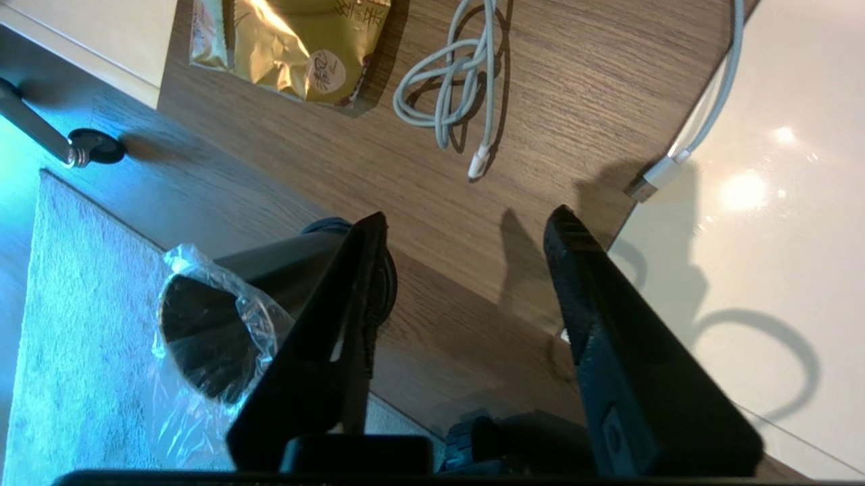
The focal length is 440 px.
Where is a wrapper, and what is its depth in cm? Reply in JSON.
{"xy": [290, 46], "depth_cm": 24.9}
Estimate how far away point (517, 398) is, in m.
0.752
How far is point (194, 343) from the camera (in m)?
0.592
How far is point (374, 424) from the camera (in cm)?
86.9
